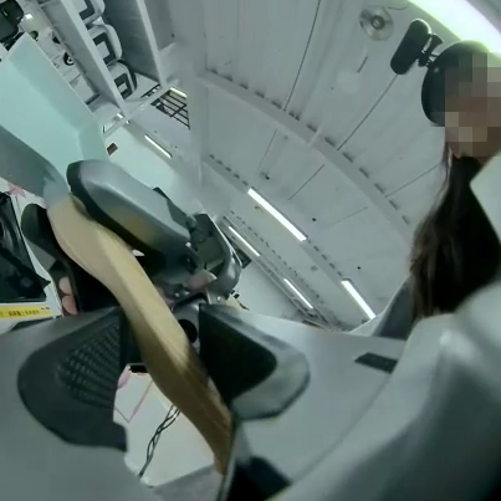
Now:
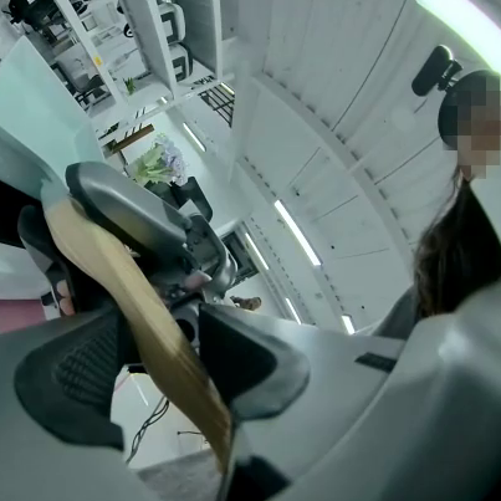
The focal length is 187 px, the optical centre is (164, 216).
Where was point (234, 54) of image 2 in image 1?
[175, 59]
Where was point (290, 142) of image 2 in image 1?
[248, 130]
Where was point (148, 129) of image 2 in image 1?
[112, 148]
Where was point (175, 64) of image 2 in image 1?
[118, 82]
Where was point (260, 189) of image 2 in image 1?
[231, 182]
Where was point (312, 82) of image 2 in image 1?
[255, 69]
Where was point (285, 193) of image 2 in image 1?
[255, 180]
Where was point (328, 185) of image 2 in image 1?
[294, 162]
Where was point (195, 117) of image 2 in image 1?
[154, 127]
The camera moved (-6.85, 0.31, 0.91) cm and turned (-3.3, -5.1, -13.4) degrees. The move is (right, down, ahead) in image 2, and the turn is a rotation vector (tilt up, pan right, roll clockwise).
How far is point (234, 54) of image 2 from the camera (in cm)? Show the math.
Same point in image 1: (175, 59)
Lens distortion: too large to triangulate
Depth by eye ≈ 167.0 cm
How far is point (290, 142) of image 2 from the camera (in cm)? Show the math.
Same point in image 1: (248, 130)
Lens distortion: too large to triangulate
Depth by eye ≈ 227.7 cm
